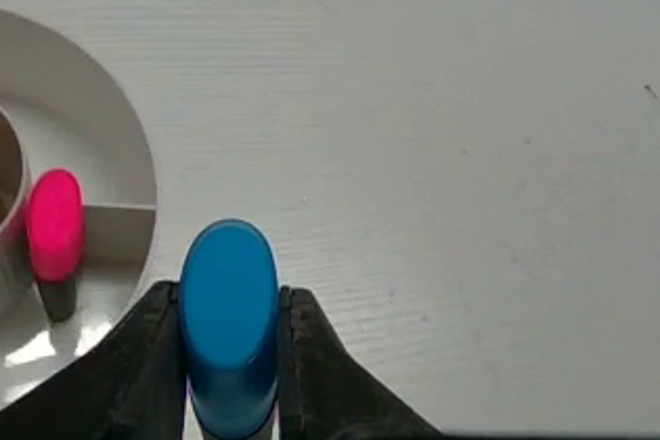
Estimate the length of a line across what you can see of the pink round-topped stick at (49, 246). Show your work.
Real span: about 1.6 cm
Edge pixels: (28, 246), (82, 246)
Apparent span = 82 - 28 = 54 px
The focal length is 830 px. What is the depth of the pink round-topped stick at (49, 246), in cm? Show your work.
Depth = focal length * real span / apparent span = 830 * 1.6 / 54 = 24.6 cm
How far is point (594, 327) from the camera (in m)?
0.41
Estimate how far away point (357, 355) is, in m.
0.38
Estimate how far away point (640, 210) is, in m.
0.44
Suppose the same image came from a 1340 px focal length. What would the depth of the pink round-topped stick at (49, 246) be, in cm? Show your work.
Depth = focal length * real span / apparent span = 1340 * 1.6 / 54 = 39.7 cm
